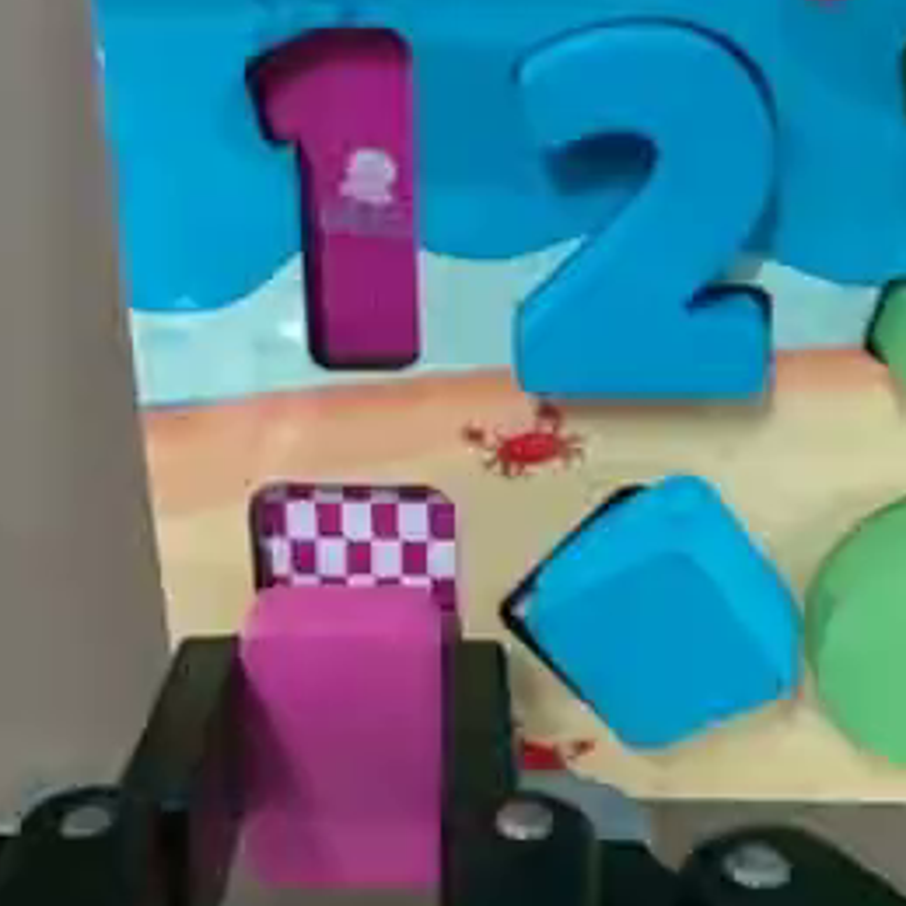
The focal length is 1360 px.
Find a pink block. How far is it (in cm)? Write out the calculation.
Location: (337, 662)
Endpoints: (342, 589), (342, 886)
Apparent span = 886 − 589 = 297 px
Actual span ≈ 3.2 cm
Depth = focal length × actual span ÷ apparent span = 1360 × 3.2 ÷ 297 = 14.7 cm
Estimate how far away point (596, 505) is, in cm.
14.7
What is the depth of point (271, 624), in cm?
14.0
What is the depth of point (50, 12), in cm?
14.3
